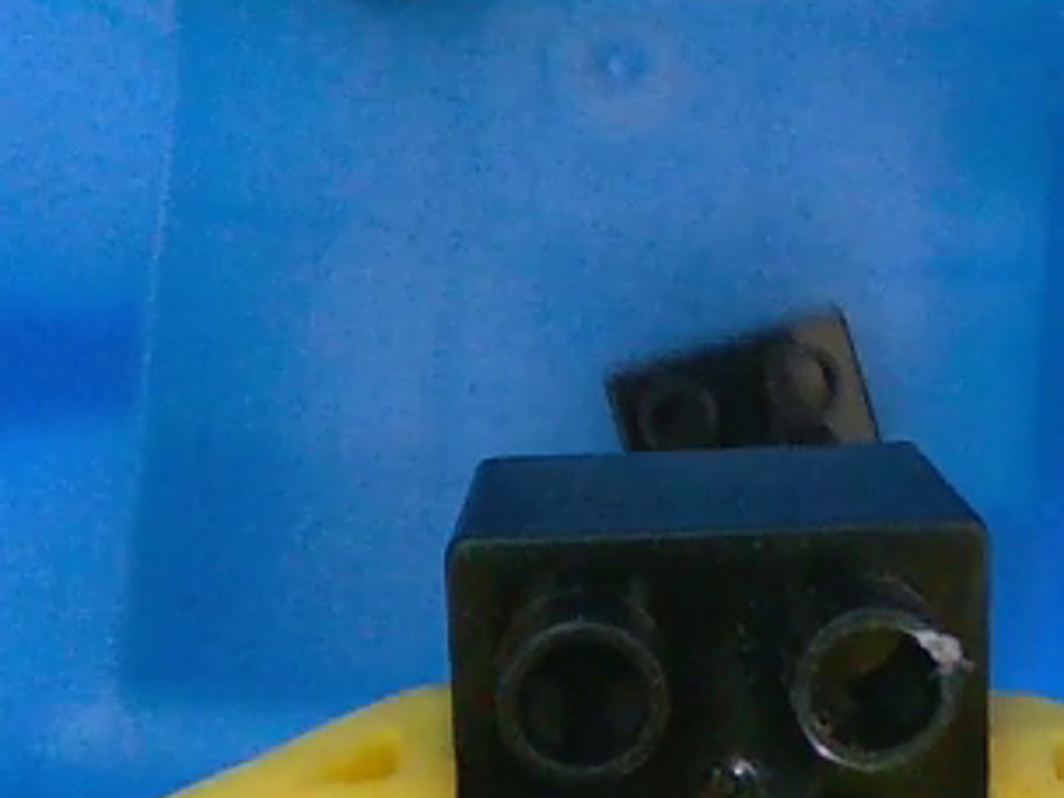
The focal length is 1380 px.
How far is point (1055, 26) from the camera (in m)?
0.20
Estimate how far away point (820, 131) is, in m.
0.20
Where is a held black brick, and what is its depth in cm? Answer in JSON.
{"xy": [715, 736], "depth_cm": 7.7}
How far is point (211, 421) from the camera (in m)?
0.19
